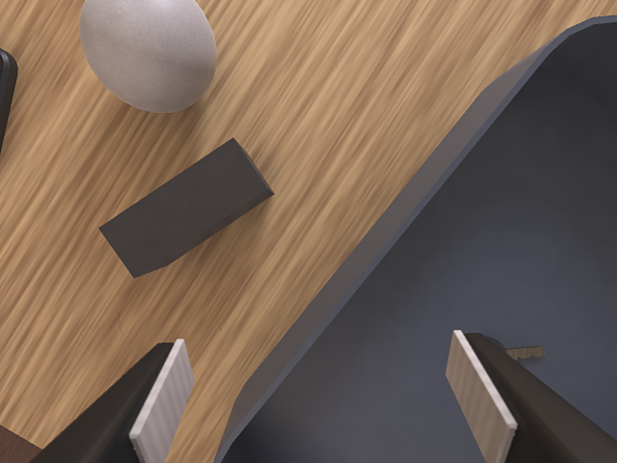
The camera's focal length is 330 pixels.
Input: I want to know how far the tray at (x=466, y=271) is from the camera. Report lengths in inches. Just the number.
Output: 7.1
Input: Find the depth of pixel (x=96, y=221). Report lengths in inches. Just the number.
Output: 7.0
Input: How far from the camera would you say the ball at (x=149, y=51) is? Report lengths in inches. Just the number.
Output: 4.9
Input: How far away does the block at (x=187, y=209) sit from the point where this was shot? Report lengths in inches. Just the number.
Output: 5.6
